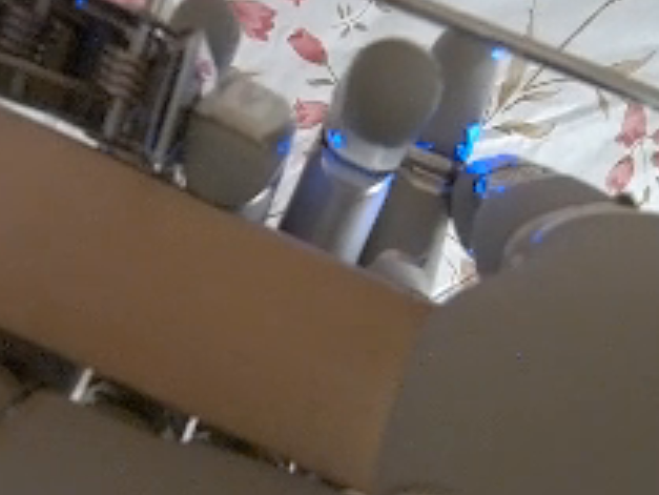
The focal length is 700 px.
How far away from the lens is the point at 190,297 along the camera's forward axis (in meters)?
0.10

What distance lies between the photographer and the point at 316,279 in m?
0.10

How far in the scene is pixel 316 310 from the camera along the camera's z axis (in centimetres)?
9.9

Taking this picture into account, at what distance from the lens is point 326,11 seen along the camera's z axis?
38.3 centimetres

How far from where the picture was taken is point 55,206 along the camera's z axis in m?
0.09

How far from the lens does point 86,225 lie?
0.09 meters

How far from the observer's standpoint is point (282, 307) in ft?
0.32

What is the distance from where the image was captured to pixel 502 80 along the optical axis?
0.42 m
